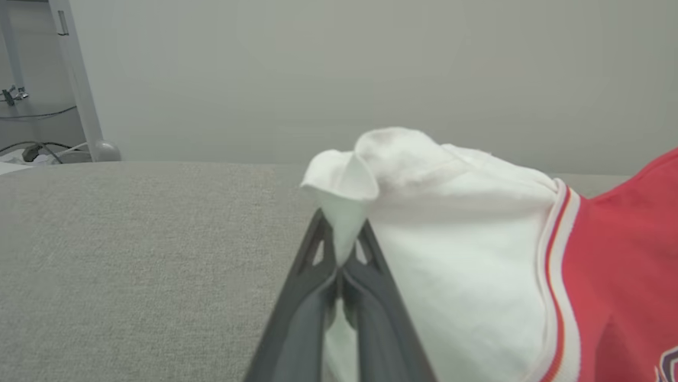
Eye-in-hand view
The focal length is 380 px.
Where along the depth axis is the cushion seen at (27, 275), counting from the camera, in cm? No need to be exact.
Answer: 26
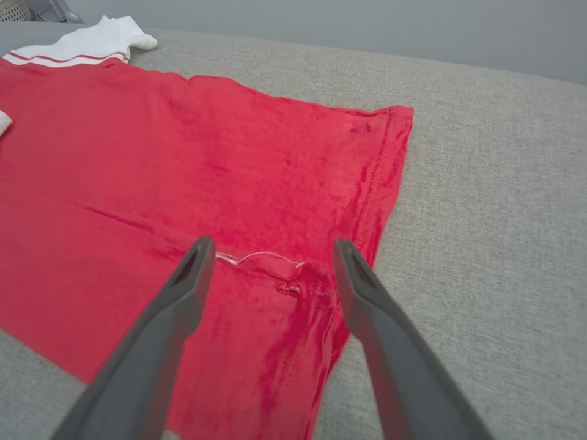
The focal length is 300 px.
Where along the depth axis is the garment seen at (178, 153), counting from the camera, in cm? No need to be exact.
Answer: 22
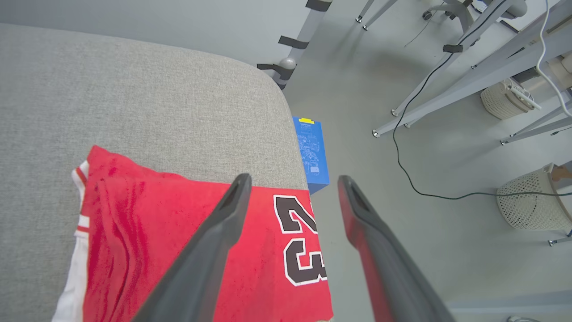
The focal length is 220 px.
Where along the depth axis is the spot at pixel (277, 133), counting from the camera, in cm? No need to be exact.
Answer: 31
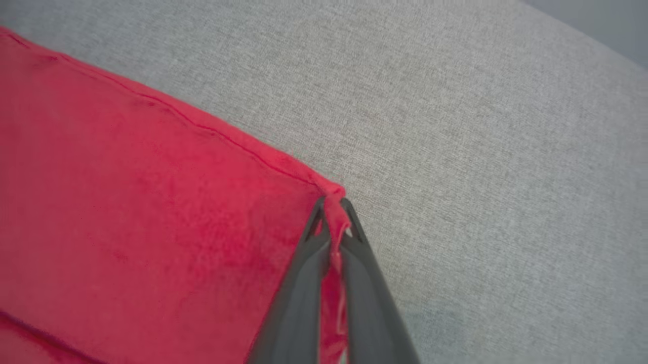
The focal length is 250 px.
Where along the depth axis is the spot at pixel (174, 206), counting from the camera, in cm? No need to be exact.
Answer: 13
